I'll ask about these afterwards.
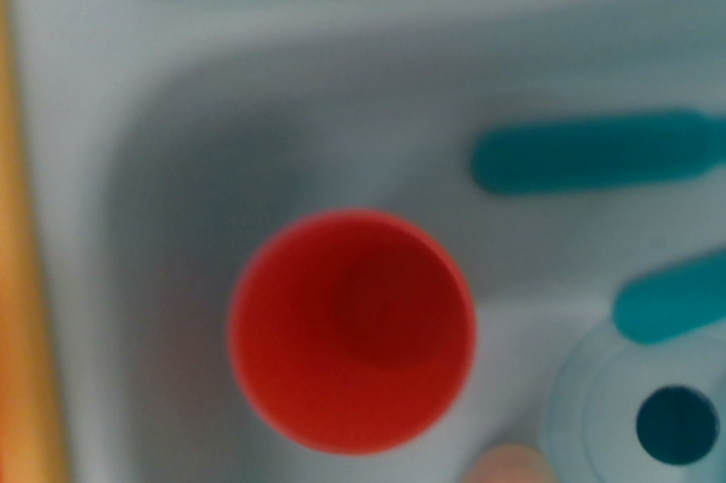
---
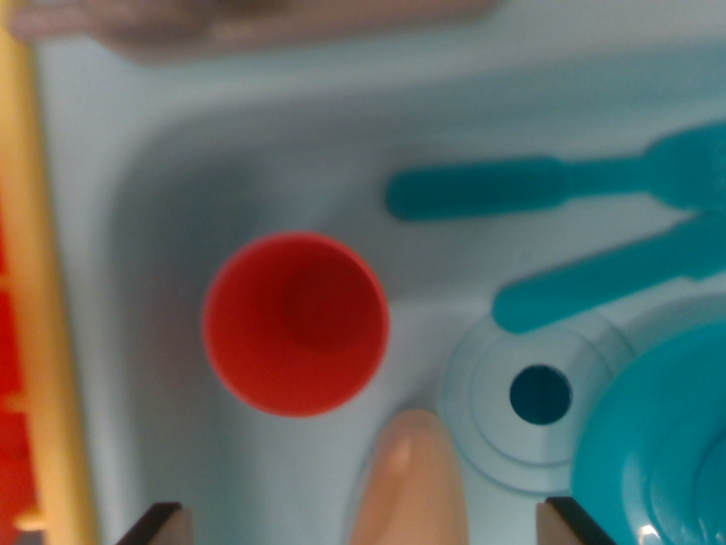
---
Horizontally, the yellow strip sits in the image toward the left.
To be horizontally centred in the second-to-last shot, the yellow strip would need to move right.
